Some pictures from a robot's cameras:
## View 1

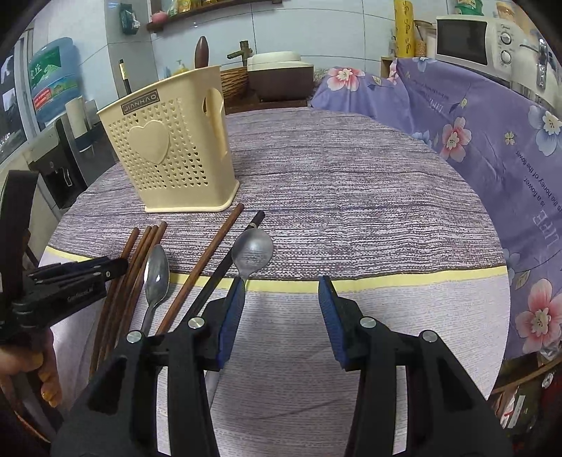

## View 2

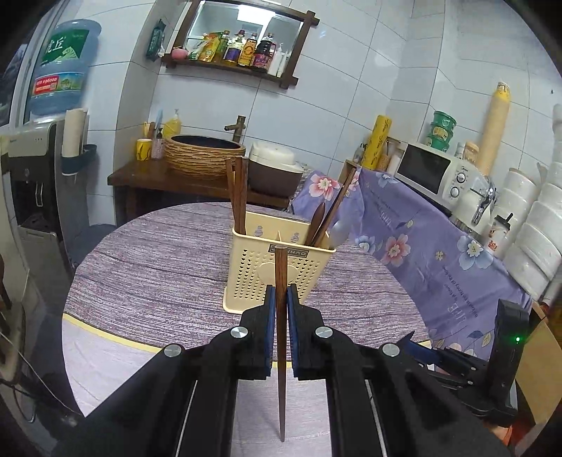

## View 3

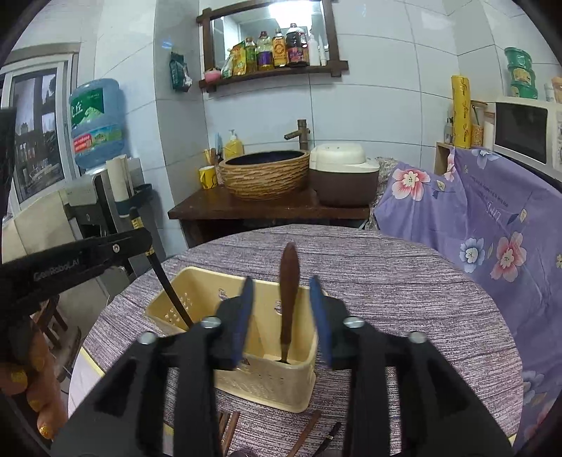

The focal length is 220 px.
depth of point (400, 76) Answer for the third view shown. around 78 cm
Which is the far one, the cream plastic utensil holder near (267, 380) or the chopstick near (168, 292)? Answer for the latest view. the chopstick
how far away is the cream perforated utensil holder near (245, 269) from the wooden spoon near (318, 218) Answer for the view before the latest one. around 13 cm
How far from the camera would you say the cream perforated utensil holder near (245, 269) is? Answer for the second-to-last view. around 29 cm
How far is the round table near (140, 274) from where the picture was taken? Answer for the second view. around 33 cm
